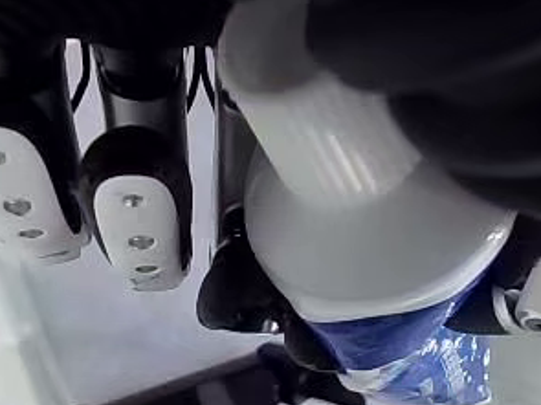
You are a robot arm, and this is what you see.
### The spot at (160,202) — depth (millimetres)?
About 106mm

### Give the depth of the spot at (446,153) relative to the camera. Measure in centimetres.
About 6.1cm

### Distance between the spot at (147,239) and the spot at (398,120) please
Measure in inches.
About 2.5in

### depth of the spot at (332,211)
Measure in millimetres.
About 81mm

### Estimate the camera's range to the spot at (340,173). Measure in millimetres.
About 74mm

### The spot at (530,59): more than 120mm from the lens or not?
No

